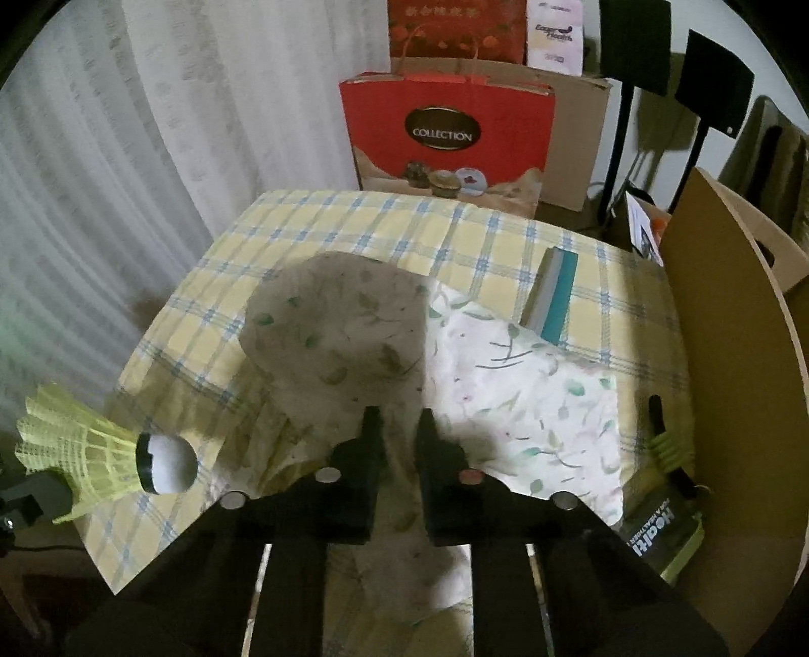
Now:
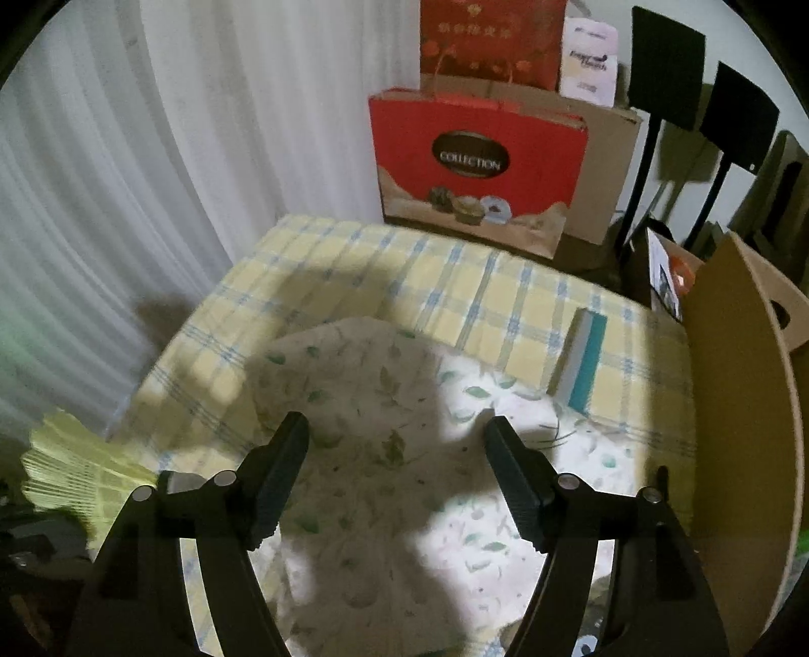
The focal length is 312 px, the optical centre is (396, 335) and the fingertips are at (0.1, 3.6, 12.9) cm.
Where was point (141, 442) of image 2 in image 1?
[126, 408]
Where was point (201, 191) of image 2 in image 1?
[184, 174]
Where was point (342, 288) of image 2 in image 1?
[316, 245]
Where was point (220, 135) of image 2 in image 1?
[200, 118]
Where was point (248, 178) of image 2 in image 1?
[227, 158]
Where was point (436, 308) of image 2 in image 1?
[404, 253]
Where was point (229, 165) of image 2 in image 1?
[209, 146]
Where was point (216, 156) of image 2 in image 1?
[197, 138]
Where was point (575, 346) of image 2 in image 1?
[547, 281]
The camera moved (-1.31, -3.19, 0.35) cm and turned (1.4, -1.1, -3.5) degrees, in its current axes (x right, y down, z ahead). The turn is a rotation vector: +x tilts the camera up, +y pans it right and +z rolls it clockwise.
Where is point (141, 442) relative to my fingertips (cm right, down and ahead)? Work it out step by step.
Same point in image 1: (126, 408)
Lens distortion: too large to triangulate
Estimated depth ≈ 16.4 cm
Right of the camera ≈ -19.0 cm
Down from the camera ≈ 8.0 cm
Offset = (right, down, depth) - fingertips = (-19.0, 8.0, 16.4) - (0.1, 3.6, 12.9) = (-19.1, 4.4, 3.5) cm
Between the fingers? no
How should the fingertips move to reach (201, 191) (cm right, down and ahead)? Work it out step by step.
Same point in image 1: (184, 174)
Lens distortion: too large to triangulate
Estimated depth ≈ 21.6 cm
Right of the camera ≈ -17.3 cm
Down from the camera ≈ -12.8 cm
Offset = (right, down, depth) - fingertips = (-17.3, -12.8, 21.6) - (0.1, 3.6, 12.9) = (-17.4, -16.4, 8.7) cm
Between the fingers? no
